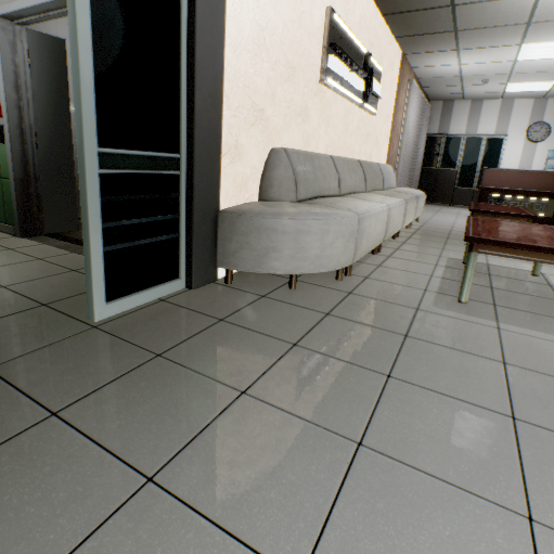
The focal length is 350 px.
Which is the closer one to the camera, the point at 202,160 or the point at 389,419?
the point at 389,419

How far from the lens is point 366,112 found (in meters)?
5.46

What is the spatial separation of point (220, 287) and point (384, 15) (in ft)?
17.2

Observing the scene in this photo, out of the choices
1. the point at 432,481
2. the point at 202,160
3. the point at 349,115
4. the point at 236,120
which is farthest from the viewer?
the point at 349,115

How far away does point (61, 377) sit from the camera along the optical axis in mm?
1506

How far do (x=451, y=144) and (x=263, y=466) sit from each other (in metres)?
11.9

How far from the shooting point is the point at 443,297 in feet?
9.30

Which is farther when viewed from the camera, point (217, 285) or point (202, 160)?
point (217, 285)

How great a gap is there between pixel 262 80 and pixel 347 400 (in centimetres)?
257

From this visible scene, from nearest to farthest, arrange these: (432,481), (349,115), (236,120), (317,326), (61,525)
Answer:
(61,525), (432,481), (317,326), (236,120), (349,115)

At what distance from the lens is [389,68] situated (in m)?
6.16

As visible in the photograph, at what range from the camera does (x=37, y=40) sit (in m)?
3.30

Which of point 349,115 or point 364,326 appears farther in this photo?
point 349,115

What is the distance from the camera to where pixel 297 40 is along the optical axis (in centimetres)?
316

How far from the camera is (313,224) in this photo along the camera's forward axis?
256 centimetres

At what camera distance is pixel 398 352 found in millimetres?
1931

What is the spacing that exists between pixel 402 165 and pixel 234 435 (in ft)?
27.8

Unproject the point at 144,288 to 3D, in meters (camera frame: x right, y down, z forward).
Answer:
(-0.88, 0.07, 2.30)

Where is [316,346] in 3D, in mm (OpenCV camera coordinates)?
(211, 371, 1930)

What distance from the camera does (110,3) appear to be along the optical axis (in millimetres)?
1652

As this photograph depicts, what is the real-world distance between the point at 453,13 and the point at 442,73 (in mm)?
3334

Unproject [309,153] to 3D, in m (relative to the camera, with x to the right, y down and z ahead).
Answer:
(0.34, -1.31, 3.57)

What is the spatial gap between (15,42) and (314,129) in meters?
3.10
